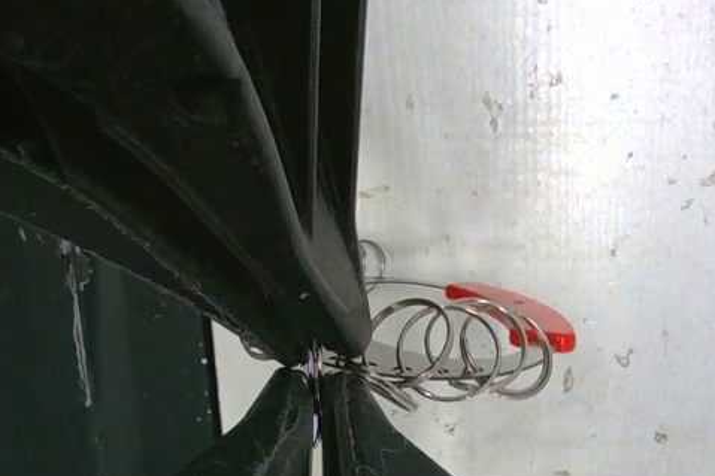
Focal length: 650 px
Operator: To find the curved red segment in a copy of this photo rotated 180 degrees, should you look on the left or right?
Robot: left
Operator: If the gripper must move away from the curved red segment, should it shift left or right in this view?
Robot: left
